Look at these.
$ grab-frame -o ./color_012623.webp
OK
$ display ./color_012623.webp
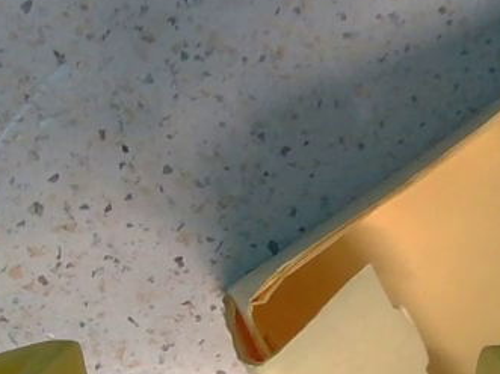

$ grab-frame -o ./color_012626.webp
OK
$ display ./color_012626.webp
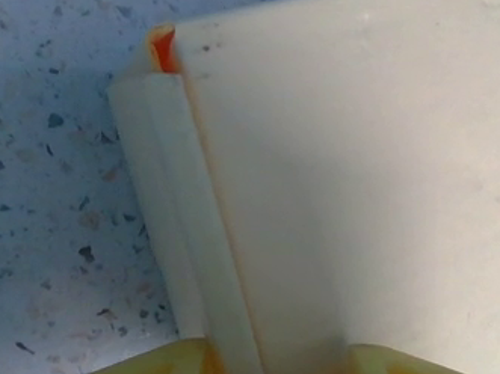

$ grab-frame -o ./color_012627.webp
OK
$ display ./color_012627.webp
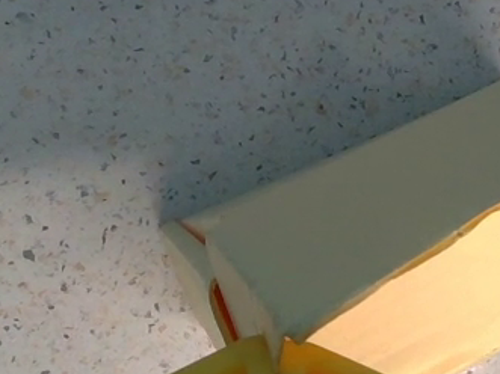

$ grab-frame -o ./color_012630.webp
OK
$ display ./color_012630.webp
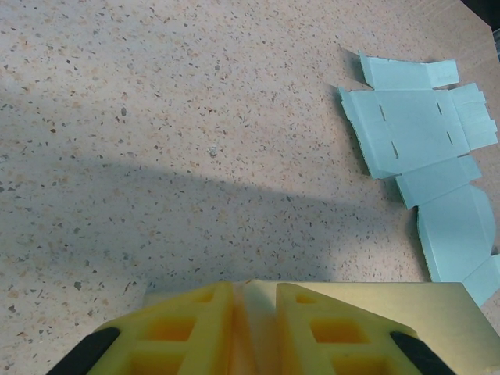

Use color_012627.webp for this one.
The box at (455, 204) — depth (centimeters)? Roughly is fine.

10

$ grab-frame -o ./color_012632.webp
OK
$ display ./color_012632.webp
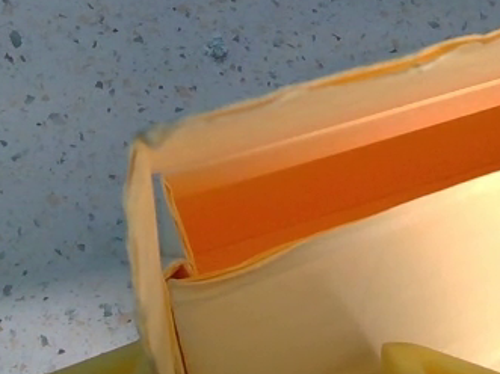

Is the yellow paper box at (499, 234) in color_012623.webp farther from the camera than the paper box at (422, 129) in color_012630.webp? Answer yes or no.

No.

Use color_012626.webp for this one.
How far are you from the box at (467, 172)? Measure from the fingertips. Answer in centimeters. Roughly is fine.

5

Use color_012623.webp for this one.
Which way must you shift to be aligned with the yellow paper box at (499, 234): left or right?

right

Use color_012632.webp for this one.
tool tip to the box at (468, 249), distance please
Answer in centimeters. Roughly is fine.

4

